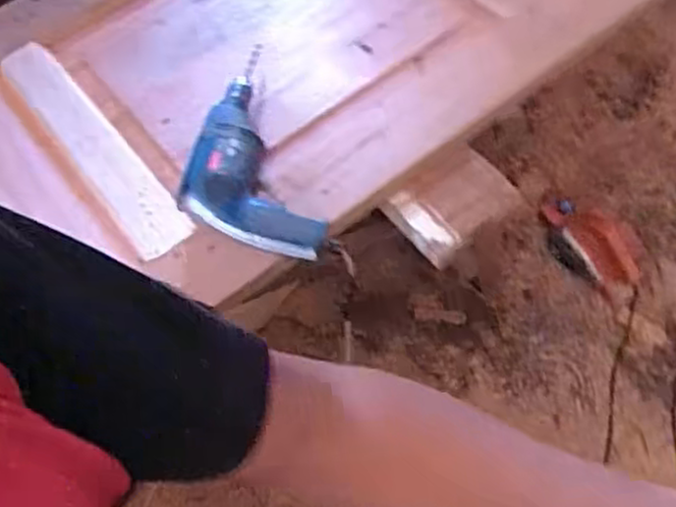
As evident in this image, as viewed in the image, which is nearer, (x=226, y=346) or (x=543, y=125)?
(x=226, y=346)

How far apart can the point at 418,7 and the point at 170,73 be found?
0.372 m

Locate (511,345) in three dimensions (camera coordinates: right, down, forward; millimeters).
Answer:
(393, 208, 1723)

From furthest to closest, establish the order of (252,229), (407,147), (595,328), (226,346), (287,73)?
(595,328)
(287,73)
(407,147)
(252,229)
(226,346)

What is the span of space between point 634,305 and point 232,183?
4.040ft

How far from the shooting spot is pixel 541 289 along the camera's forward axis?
69.63 inches

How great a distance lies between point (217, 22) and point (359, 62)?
0.229 metres

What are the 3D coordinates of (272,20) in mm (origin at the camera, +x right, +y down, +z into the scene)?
(-96, -343, 1111)

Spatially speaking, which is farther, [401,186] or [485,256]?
[485,256]

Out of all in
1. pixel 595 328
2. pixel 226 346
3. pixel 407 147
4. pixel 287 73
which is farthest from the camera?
pixel 595 328

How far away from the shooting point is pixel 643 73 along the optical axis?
1.835 metres

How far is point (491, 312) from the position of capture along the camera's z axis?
173.1 centimetres

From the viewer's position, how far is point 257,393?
1.188 ft

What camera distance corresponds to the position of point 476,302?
1734 mm

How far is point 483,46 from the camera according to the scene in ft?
3.370

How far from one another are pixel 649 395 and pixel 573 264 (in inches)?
13.17

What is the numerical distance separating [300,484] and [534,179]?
1.476 meters

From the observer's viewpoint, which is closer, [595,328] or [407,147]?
[407,147]

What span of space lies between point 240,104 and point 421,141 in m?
0.233

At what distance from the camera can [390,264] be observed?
1.748 meters

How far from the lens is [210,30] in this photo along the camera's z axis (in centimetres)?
111.7

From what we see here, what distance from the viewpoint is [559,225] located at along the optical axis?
1793 mm

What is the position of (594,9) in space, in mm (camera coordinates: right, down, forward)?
(342, -326, 1017)
